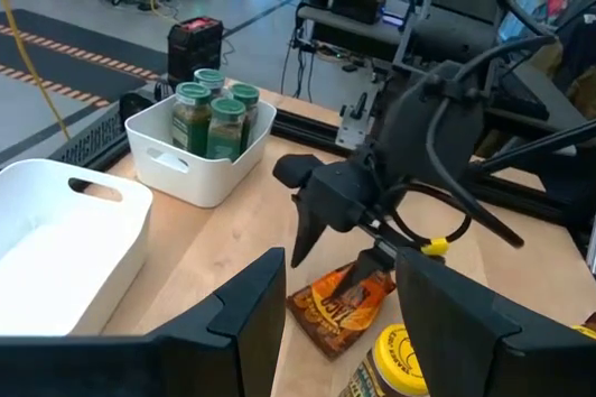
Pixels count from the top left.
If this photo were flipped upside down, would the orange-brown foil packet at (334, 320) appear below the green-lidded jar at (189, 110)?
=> no
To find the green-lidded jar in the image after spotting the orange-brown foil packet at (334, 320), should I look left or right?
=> left
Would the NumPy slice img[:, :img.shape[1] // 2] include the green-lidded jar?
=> yes
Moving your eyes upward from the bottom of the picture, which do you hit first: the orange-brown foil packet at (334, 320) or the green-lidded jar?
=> the orange-brown foil packet
